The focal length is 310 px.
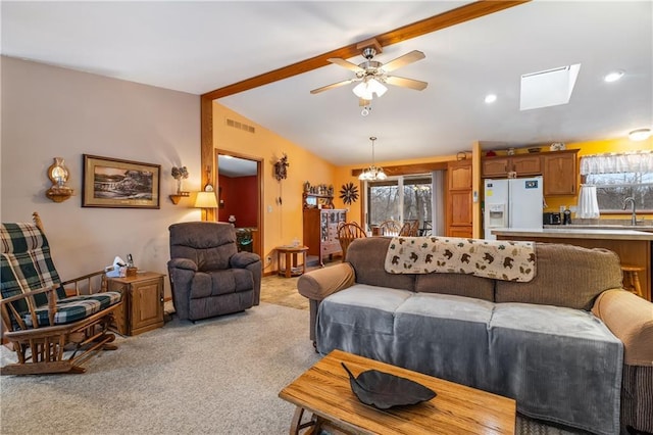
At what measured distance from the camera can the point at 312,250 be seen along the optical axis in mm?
6695

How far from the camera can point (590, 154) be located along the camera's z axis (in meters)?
5.29

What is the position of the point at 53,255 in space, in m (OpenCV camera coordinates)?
(-2.73, 0.38, 3.15)

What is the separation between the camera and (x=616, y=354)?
61.2 inches

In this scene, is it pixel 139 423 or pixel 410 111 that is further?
pixel 410 111

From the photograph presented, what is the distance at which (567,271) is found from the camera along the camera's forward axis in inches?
87.1

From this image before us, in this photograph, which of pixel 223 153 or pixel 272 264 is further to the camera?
pixel 272 264

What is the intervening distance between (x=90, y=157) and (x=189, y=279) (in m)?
1.72

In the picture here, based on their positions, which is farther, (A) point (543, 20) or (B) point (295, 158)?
(B) point (295, 158)

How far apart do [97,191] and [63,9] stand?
1.77 m

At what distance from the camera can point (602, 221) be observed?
517cm

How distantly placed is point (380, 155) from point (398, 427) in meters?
6.11

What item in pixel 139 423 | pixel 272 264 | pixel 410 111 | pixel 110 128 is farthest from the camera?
pixel 272 264

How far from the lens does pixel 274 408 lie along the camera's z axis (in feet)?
6.01

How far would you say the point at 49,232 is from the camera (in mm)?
3129

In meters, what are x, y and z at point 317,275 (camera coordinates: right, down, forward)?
(-0.07, 0.47, 2.57)

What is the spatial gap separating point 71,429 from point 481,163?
6.29 metres

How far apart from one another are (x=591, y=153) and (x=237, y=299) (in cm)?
608

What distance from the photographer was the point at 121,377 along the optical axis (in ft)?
7.25

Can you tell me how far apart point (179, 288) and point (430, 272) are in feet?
8.08

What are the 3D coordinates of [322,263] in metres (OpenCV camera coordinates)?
(-0.08, 0.98, 6.66)

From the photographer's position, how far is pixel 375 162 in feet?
23.7

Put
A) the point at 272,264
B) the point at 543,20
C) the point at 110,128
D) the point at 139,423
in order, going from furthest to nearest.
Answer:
the point at 272,264 → the point at 110,128 → the point at 543,20 → the point at 139,423
